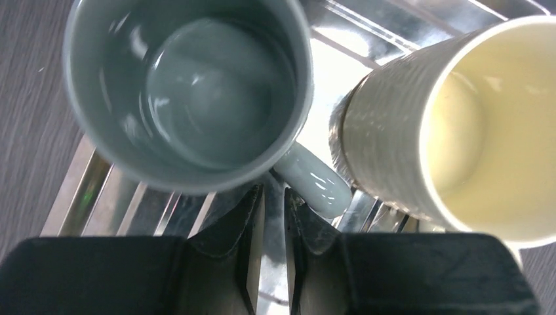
The depth offset of pixel (x=234, y=76) relative to pixel (x=220, y=246) is 8.4 centimetres.
Measured from the camera, pixel (x=268, y=90) is 15.9 centimetres away.
From the look of it, pixel (x=46, y=63) is 17.9 centimetres from the camera.
Given pixel (x=446, y=189) and pixel (x=149, y=72), the farther one from the lens is pixel (x=446, y=189).
Between pixel (x=234, y=76) and pixel (x=46, y=63), the distance is 12.6 centimetres.
From the look of it, pixel (x=238, y=289) is 6.4 centimetres from the camera.
